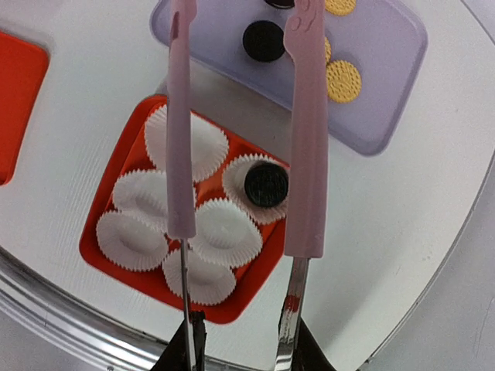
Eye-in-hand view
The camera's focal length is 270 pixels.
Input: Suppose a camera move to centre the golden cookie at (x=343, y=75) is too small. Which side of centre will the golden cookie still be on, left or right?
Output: right
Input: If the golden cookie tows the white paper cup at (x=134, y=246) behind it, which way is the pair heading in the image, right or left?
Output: right
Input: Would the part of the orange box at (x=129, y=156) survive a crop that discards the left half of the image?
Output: no
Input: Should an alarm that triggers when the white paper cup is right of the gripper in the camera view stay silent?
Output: yes
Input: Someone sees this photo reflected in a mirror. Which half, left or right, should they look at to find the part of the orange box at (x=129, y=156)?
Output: right
